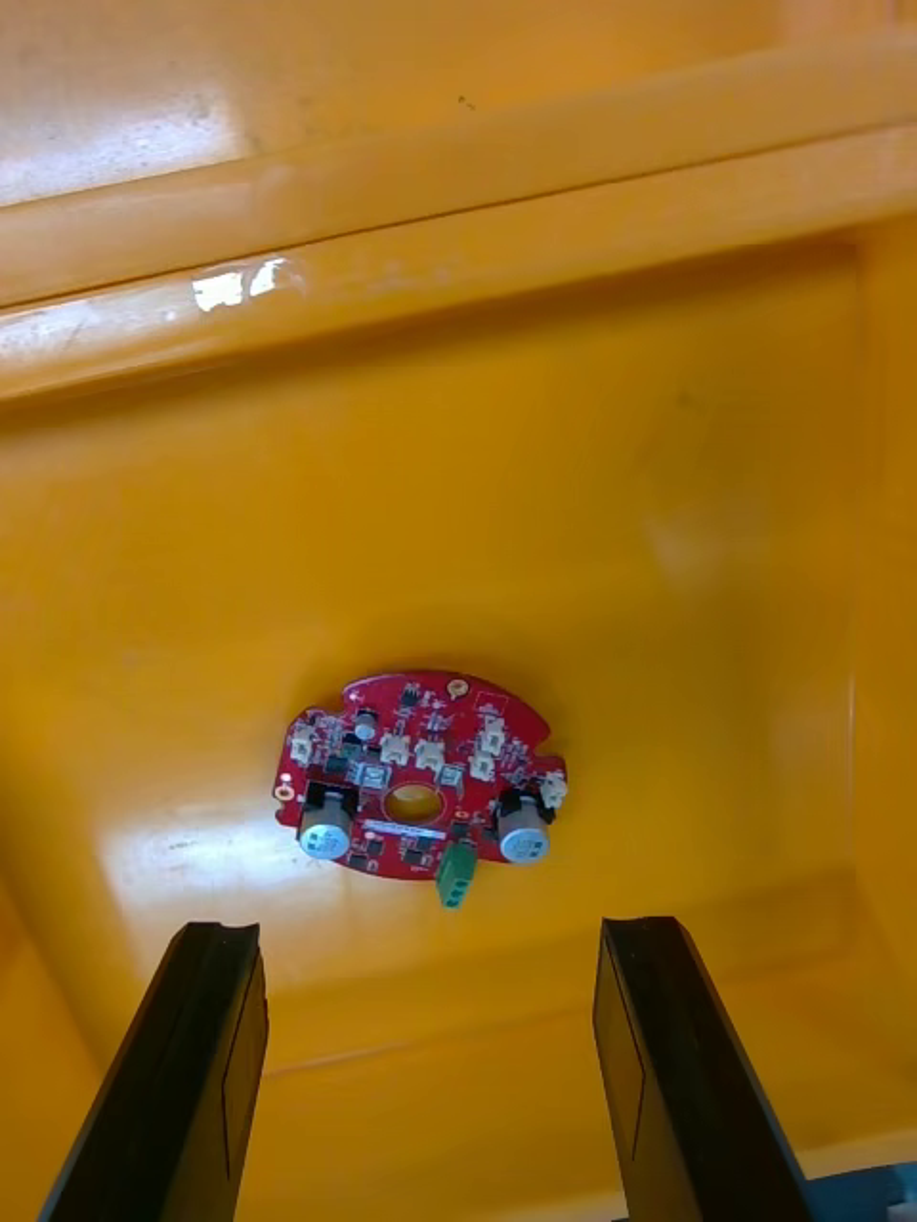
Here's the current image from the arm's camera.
Which side is the circuit board seen at 478,766 on compared to the yellow bin seen at 631,379 in the image, right or left?
Answer:
left
To get to the green terminal block seen at 457,867, must the yellow bin seen at 631,379 move right or left in the picture?
Answer:
left
Is the width of the circuit board seen at 478,766 under 5 centimetres?
Answer:
No.
